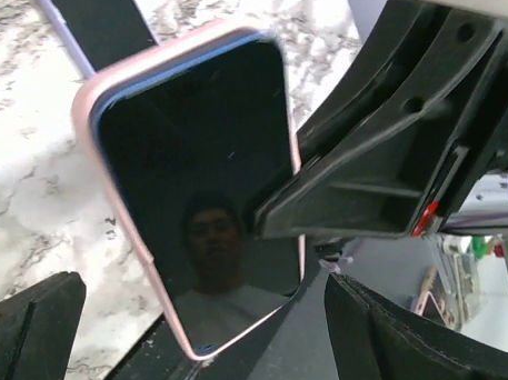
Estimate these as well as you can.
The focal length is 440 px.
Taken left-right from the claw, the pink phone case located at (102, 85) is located 2.8 cm to the left.
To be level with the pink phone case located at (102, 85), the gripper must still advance 3.2 cm.
